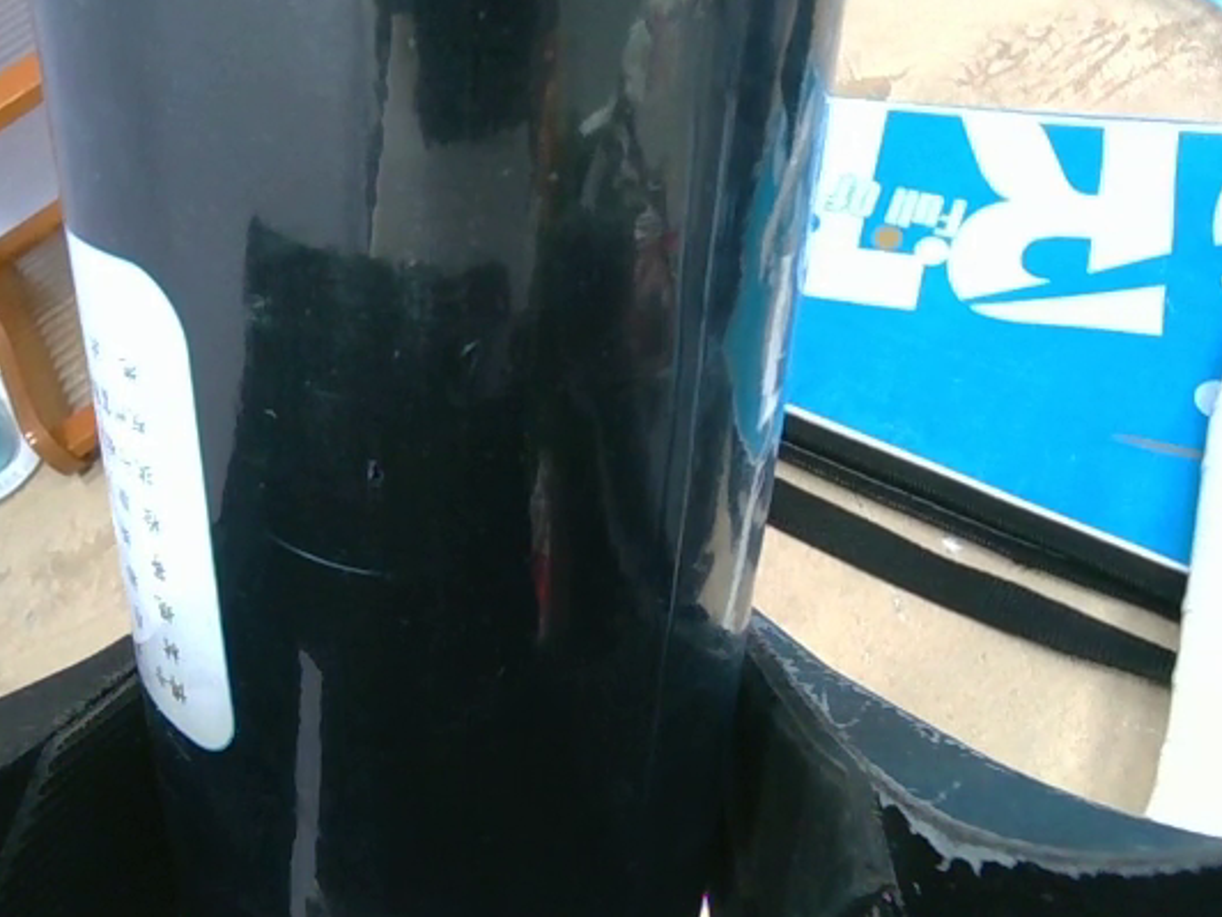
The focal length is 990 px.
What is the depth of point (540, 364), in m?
0.069
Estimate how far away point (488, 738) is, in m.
0.081
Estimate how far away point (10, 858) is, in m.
0.083
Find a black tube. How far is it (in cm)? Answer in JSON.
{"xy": [426, 99], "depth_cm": 6.0}
